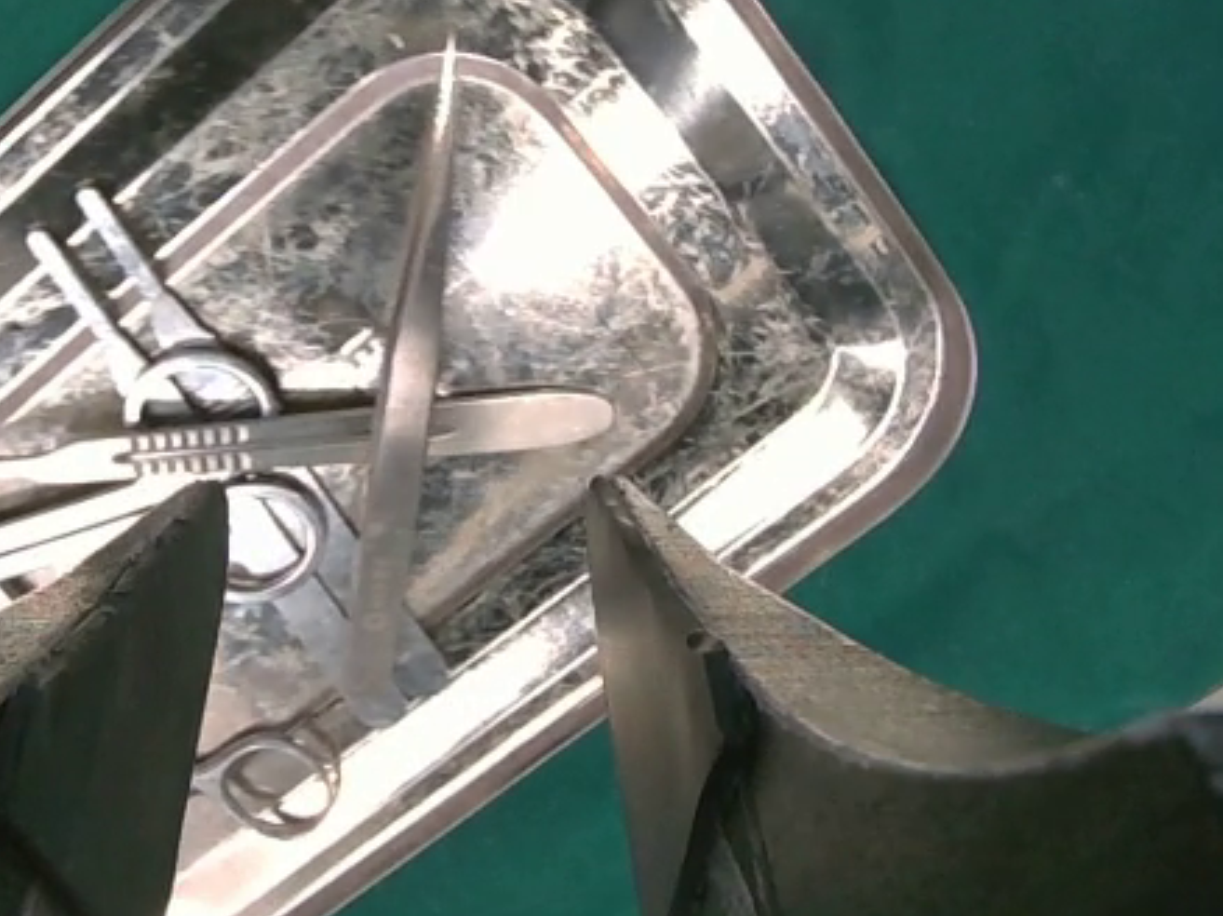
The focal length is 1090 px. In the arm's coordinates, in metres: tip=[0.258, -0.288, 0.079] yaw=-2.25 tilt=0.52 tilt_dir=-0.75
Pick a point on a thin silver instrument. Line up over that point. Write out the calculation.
Thin silver instrument: pixel (411, 358)
Going straight down, the gripper lands at: (409, 338)
Error right in the picture ≈ 0.001 m
Error up in the picture ≈ -0.004 m
Picture right, in the arm's axes = (cos(yaw), sin(yaw)) = (cos(-2.25), sin(-2.25)) = (-0.628, -0.778)
Picture up, in the arm's axes = (-sin(yaw), cos(yaw)) = (0.778, -0.628)
Move = error right * picture right + error up * picture up = 0.001 * (-0.628, -0.778) + (-0.004) * (0.778, -0.628) = (-0.004, 0.002) m
Goal = tip + move = (0.258, -0.288) + (-0.004, 0.002) = (0.254, -0.286) m
Length of the move = sqrt((-0.004)^2 + 0.002^2) = 0.004 m
Lined up before moving (within 0.02 m)? 0.004 < 0.02, so yes
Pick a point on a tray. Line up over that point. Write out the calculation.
Tray: pixel (735, 283)
Going straight down, the gripper lands at: (409, 338)
Error right in the picture ≈ 0.063 m
Error up in the picture ≈ 0.010 m
Picture right, in the arm's axes = (cos(yaw), sin(yaw)) = (cos(-2.25), sin(-2.25)) = (-0.628, -0.778)
Picture up, in the arm's axes = (-sin(yaw), cos(yaw)) = (0.778, -0.628)
Move = error right * picture right + error up * picture up = 0.063 * (-0.628, -0.778) + 0.010 * (0.778, -0.628) = (-0.032, -0.055) m
Goal = tip + move = (0.258, -0.288) + (-0.032, -0.055) = (0.226, -0.343) m
Length of the move = sqrt((-0.032)^2 + (-0.055)^2) = 0.064 m
Lined up before moving (within 0.02 m)? 0.064 >= 0.02, so no
